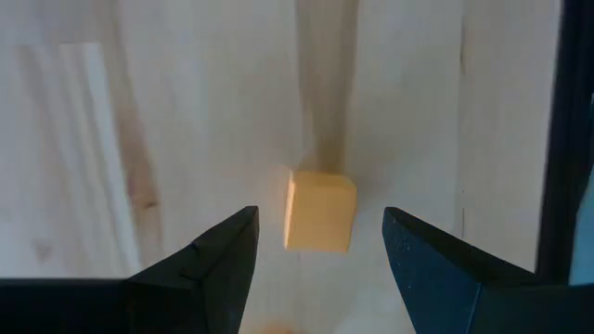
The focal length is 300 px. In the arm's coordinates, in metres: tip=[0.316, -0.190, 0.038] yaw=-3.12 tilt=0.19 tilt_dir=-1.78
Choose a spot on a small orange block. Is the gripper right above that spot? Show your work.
Small orange block: at (322, 193)
Spot straight below the gripper: (321, 208)
Offset right in the image ≈ 0.000 m
Offset up in the image ≈ 0.007 m
Image right, in the arm's axes = (cos(yaw), sin(yaw)) = (cos(-3.12), sin(-3.12)) = (-1.000, -0.022)
Image up, in the arm's axes = (-sin(yaw), cos(yaw)) = (0.022, -1.000)
Move = offset right · image right + offset up · image up = 0.000 · (-1.000, -0.022) + 0.007 · (0.022, -1.000) = (0.000, -0.007) m
Target = tip + move = (0.316, -0.190) + (0.000, -0.007) = (0.316, -0.197) m
Distance to move = √(0.000² + (-0.007)²) = 0.007 m
Lined up (within 0.02 m)? 0.007 < 0.02, so yes
